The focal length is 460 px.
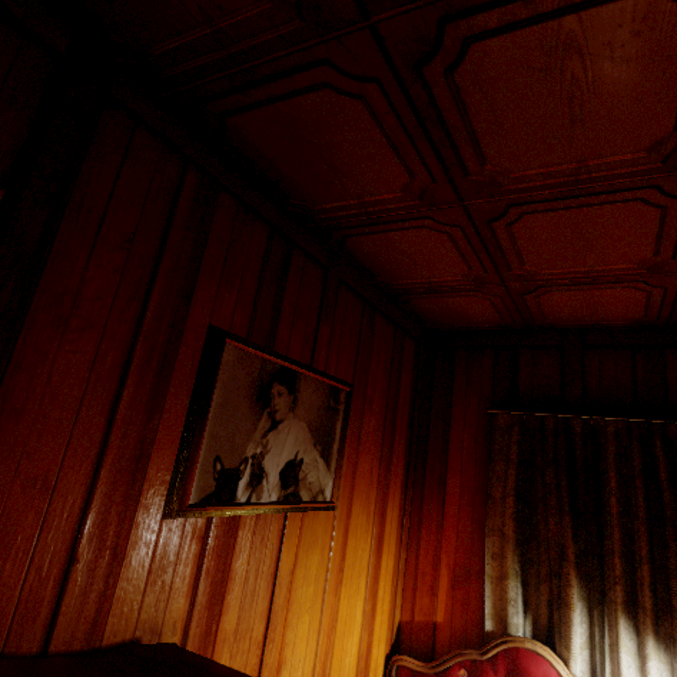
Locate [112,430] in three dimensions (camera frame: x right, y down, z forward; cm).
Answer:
(-64, 26, 139)

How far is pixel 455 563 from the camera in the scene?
9.76 feet

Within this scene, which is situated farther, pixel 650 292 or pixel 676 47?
pixel 650 292

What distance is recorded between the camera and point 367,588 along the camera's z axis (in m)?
2.68

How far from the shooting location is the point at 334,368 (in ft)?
7.84

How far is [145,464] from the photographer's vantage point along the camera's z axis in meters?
1.48

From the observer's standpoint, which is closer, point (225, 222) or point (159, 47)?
point (159, 47)

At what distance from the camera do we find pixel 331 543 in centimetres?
236

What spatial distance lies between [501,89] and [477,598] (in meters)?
2.86

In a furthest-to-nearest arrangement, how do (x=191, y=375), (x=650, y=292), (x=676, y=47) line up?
(x=650, y=292) → (x=191, y=375) → (x=676, y=47)

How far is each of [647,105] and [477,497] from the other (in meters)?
2.51

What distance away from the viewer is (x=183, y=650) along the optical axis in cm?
142

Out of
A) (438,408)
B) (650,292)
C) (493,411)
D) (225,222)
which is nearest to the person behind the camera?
(225,222)

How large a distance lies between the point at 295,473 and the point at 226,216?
1131mm

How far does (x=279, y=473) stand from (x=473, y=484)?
1.61 meters

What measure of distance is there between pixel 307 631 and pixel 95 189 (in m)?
2.03

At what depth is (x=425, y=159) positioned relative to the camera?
1554mm

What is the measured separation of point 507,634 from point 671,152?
8.64ft

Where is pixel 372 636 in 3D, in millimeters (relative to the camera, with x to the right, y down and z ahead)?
(212, 1720, 2732)

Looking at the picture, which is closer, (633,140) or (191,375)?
(633,140)

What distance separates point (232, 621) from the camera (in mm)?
1787

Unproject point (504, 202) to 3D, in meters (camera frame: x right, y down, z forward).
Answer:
(0.65, -0.53, 1.72)

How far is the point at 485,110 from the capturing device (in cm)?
129
